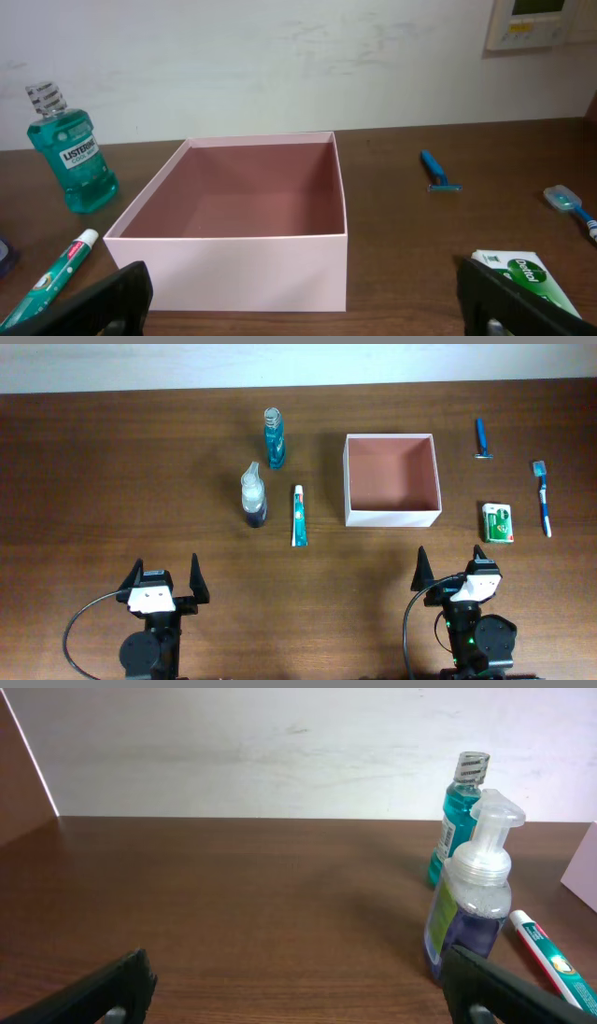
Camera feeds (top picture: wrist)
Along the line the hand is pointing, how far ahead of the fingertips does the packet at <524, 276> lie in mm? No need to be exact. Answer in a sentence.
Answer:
Depth-wise, along the approach, the packet at <524, 276> lies in front of the fingers by 121 millimeters.
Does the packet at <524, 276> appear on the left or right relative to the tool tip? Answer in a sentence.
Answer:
To reach the packet at <524, 276>, the hand has to go right.
